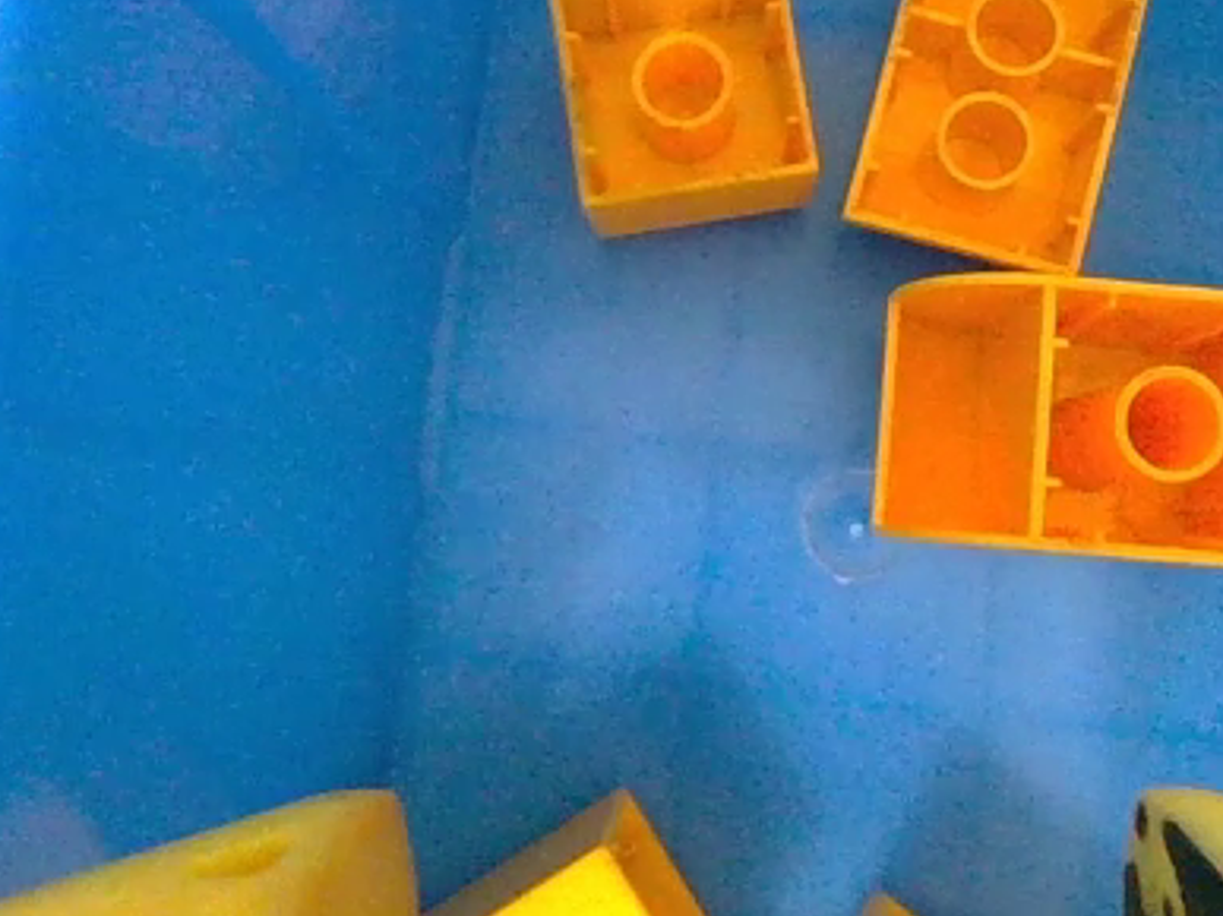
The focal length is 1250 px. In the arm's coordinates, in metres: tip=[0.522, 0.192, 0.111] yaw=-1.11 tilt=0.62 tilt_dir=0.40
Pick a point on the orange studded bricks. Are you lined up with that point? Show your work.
Orange studded bricks: at (1012, 23)
Spot straight below the gripper: (739, 730)
Error right in the image: about 0.037 m
Error up in the image: about 0.097 m
Image right, in the arm's axes = (cos(yaw), sin(yaw)) = (cos(-1.11), sin(-1.11)) = (0.445, -0.896)
Image up, in the arm's axes = (-sin(yaw), cos(yaw)) = (0.896, 0.445)
Move = error right * image right + error up * image up = 0.037 * (0.445, -0.896) + 0.097 * (0.896, 0.445) = (0.103, 0.010) m
Goal = tip + move = (0.522, 0.192) + (0.103, 0.010) = (0.625, 0.202) m
Length of the move = sqrt(0.103^2 + 0.010^2) = 0.103 m
Lined up (within 0.02 m)? 0.103 >= 0.02, so no
